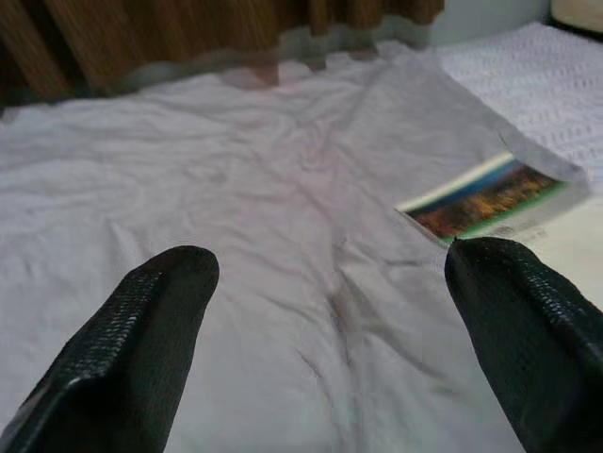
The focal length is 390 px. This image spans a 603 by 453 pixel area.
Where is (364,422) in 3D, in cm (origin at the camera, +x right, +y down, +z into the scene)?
(4.8, 16.0, 31.1)

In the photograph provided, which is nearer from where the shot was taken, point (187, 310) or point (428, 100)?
point (187, 310)

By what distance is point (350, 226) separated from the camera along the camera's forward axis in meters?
0.511

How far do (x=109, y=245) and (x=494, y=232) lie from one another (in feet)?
1.716

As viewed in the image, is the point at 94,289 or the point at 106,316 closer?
the point at 106,316

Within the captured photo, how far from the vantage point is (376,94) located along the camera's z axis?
83.2 cm

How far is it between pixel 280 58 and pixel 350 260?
817mm

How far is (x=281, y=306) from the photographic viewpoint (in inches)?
17.15

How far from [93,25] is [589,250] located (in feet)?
3.282

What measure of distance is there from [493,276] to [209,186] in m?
0.613

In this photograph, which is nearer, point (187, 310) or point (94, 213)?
point (187, 310)

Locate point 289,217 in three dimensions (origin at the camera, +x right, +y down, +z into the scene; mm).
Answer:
(-23, -13, 551)

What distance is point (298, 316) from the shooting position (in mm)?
421

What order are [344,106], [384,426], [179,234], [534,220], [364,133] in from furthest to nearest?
[344,106] → [364,133] → [179,234] → [534,220] → [384,426]

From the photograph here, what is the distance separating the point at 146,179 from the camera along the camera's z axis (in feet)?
2.237

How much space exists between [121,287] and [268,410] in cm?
32.5

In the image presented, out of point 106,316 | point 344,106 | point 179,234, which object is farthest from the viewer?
point 344,106

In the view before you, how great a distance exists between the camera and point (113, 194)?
2.144ft

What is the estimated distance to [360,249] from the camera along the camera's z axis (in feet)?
1.235

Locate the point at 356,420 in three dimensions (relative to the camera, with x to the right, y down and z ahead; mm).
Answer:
(43, 162, 318)

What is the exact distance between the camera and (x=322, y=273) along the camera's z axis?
1.485ft

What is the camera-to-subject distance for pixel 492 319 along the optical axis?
0.079 m

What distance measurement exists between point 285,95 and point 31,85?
59.4 cm
